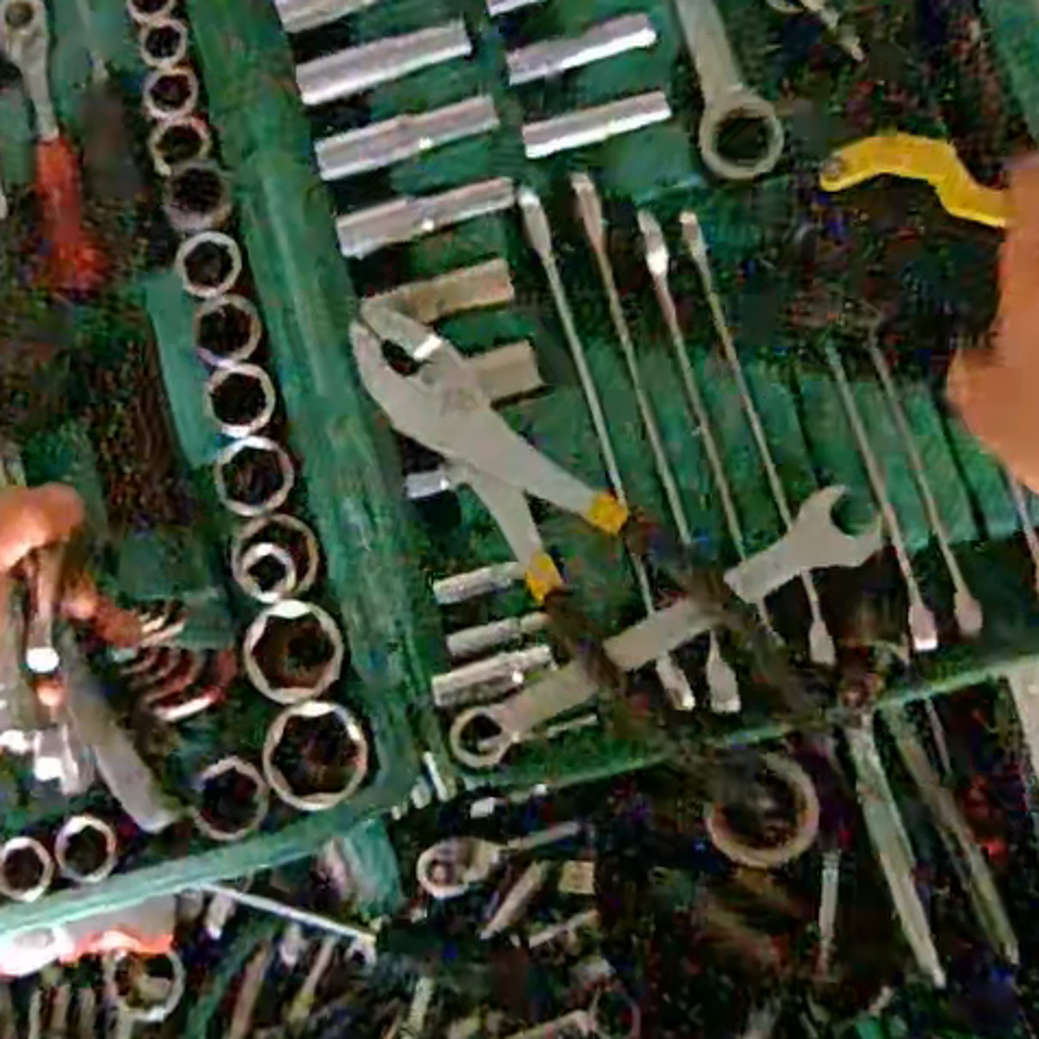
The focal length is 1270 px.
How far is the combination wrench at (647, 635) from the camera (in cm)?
50.0
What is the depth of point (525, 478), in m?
0.50
